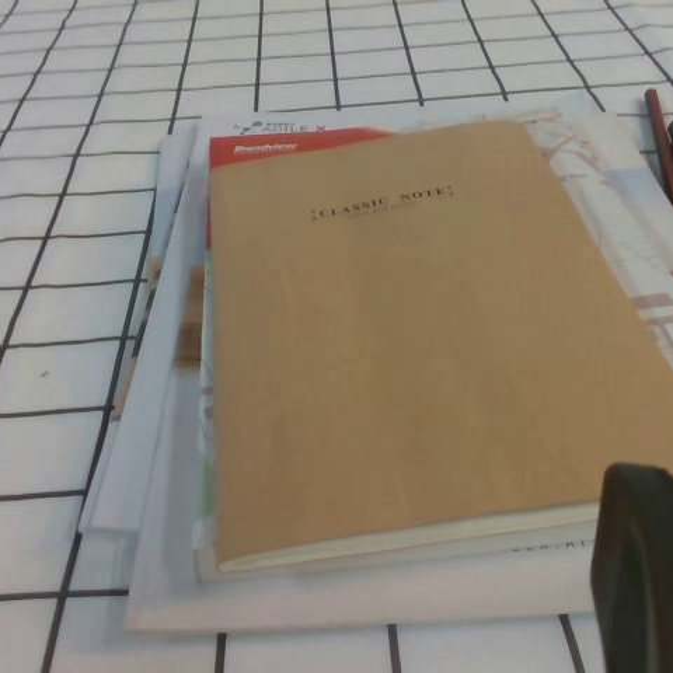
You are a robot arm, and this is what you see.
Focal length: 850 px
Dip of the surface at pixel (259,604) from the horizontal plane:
12°
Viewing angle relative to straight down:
50°
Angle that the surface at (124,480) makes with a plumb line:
87°
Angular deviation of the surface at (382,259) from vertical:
88°
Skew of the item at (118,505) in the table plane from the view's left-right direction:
88°
